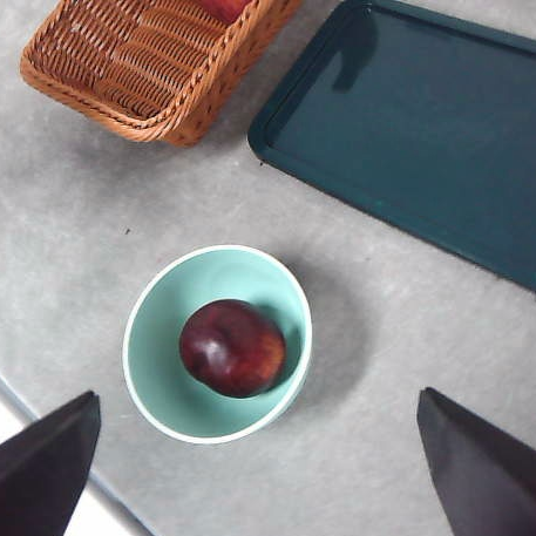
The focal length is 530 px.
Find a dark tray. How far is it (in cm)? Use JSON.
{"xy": [467, 134], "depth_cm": 36.2}
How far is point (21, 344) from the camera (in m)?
0.43
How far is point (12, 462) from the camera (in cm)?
8.8
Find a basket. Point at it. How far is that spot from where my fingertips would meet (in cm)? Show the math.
Where the fingertips would meet: pixel (263, 406), depth ≈ 12.3 cm
Basket: pixel (151, 69), depth ≈ 47.5 cm
Forward = object depth - fingertip depth = 47.5 - 12.3 = 35.2 cm
Right of the fingertips ≈ -9.7 cm
Down from the fingertips ≈ -21.8 cm
Straight-line distance = √(forward² + right² + down²) = √(35.2² + (-9.7)² + (-21.8)²) = 42.5 cm
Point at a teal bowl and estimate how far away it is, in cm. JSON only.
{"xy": [191, 413], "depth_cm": 33.1}
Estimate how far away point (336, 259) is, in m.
0.36
